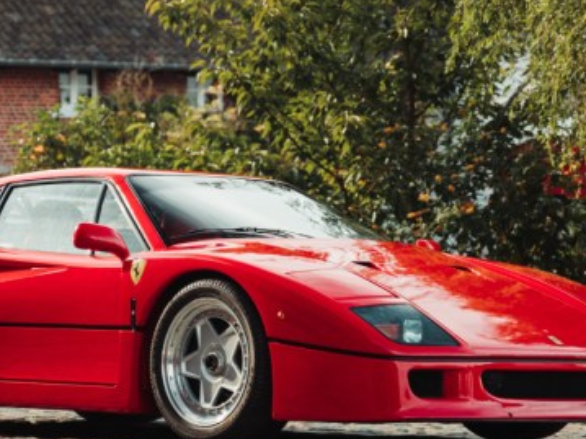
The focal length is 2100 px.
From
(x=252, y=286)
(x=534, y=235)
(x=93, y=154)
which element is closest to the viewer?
(x=252, y=286)

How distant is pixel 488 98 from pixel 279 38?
169 cm

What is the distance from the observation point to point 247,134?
17023mm

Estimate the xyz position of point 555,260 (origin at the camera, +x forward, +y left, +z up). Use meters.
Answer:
(15.19, -1.89, -0.30)

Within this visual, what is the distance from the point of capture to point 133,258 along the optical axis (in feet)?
32.5

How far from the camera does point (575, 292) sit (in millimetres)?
10168

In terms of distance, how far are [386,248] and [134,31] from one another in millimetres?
30404

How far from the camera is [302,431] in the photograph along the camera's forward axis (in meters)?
10.8

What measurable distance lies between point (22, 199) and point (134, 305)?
1287 mm

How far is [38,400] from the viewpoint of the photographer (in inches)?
399

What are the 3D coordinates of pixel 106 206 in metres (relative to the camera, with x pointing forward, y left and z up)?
(10.43, 0.93, 0.07)

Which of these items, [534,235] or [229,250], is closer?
[229,250]

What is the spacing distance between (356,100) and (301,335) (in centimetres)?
692

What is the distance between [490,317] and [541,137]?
5.15 meters

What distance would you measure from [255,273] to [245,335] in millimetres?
279

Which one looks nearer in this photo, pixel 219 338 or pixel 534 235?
pixel 219 338

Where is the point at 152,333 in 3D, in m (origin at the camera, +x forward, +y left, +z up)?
(9.73, 0.65, -0.53)

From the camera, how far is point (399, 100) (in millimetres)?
16128

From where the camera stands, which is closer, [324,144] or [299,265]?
[299,265]

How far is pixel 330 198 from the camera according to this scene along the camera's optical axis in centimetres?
1630

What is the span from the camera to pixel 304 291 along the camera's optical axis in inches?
362

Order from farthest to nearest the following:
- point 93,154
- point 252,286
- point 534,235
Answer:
point 93,154, point 534,235, point 252,286

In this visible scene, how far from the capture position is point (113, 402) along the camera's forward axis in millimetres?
9828
